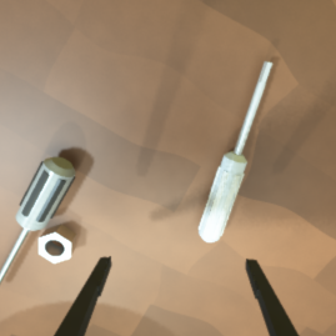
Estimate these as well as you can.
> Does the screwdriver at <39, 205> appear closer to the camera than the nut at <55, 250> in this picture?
Yes.
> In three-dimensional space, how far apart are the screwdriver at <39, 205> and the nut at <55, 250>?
Around 41 mm.
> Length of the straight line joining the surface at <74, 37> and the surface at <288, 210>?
Around 156 mm.
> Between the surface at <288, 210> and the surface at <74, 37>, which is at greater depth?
The surface at <288, 210>.
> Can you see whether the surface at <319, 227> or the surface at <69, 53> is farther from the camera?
The surface at <319, 227>.
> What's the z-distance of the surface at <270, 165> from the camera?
Around 164 mm.
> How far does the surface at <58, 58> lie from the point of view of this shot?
Around 147 mm.
